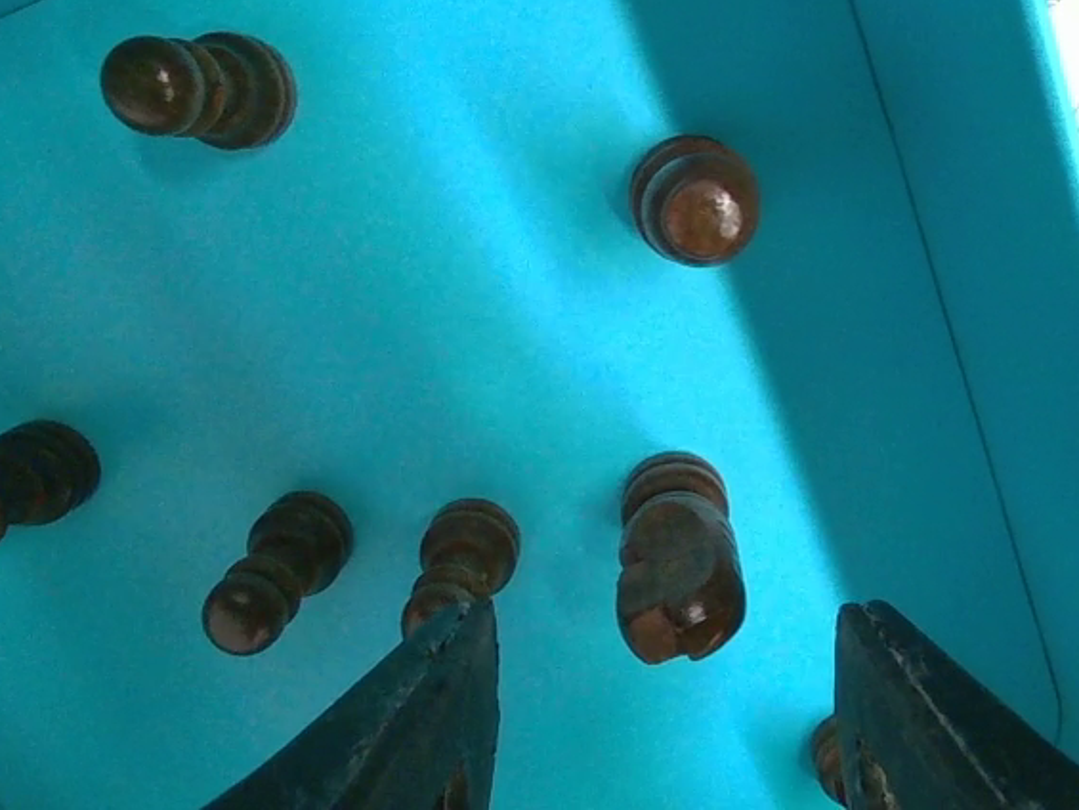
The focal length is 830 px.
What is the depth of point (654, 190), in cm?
8.7
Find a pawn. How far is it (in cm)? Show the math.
Location: (205, 88)
Edges: (198, 39), (198, 138)
Apparent span = 138 − 39 = 99 px
Real span ≈ 1.2 cm
Depth = focal length × real span ÷ apparent span = 830 × 1.2 ÷ 99 = 10.1 cm
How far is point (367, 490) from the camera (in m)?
0.133
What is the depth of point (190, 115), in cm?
9.6
